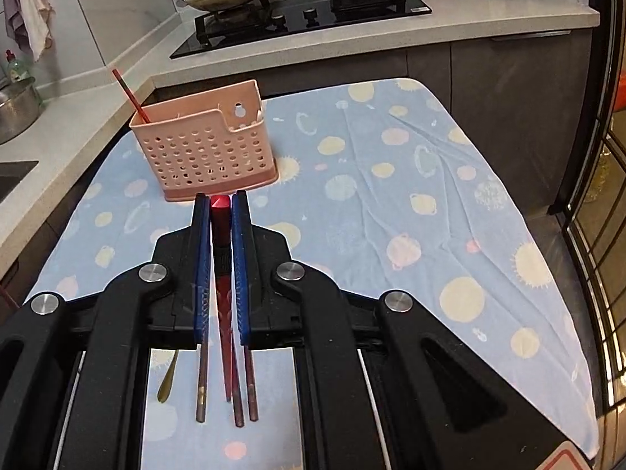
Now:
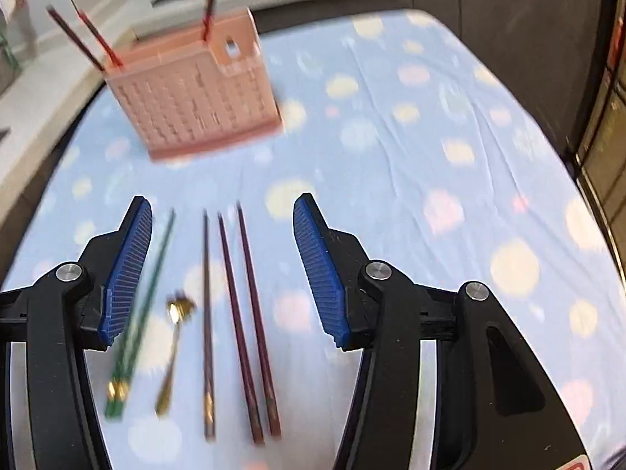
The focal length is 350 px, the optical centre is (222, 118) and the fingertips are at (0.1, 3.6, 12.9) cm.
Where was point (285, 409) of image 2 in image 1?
[263, 400]
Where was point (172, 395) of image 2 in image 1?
[172, 386]
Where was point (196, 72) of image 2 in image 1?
[207, 128]
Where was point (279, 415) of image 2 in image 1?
[258, 404]
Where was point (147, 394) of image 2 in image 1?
[152, 385]
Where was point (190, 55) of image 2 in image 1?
[204, 113]
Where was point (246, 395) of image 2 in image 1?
[231, 387]
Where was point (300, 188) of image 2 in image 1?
[287, 228]
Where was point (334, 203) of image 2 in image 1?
[313, 242]
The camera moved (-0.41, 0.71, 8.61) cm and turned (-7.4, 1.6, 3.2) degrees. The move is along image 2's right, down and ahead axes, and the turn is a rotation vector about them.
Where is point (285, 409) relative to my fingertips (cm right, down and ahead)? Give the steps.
Match in image 1: (263, 400)
Lens distortion: significant, but it mostly cancels in the depth
With the camera's turn undone = (263, 400) rotated by (7.4, -1.6, -3.2) degrees = (263, 329)
Parallax in y = 329 - 409 = -80 px
Pixels from centre = 329 - 118 = 211 px
Depth = (focal length * move down - pixels from centre * move ahead) / parallax = (350 * 0.71 - 211 * 8.61) / (-80) = (248.5 - 1816.71) / (-80) = -1568.21 / (-80) = 19.6 cm
Right of the camera: about 4.9 cm
Down from the camera: about 22.5 cm
From the fingertips = (right, down, depth) - fingertips = (4.9, 22.5, 19.6) - (0.1, 3.6, 12.9) = (4.8, 18.9, 6.7) cm
Between the fingers? no
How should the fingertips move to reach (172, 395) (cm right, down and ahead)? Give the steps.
Match in image 1: (172, 386)
Lens distortion: significant, but it mostly cancels in the depth
With the camera's turn undone = (172, 386) rotated by (7.4, -1.6, -3.2) degrees = (179, 324)
Parallax in y = 324 - 395 = -71 px
Pixels from centre = 324 - 118 = 206 px
Depth = (focal length * move down - pixels from centre * move ahead) / parallax = (350 * 0.71 - 206 * 8.61) / (-71) = (248.5 - 1773.66) / (-71) = -1525.16 / (-71) = 21.5 cm
Right of the camera: about -4.0 cm
Down from the camera: about 22.5 cm
From the fingertips = (right, down, depth) - fingertips = (-4.0, 22.5, 21.5) - (0.1, 3.6, 12.9) = (-4.1, 18.9, 8.6) cm
Between the fingers? no
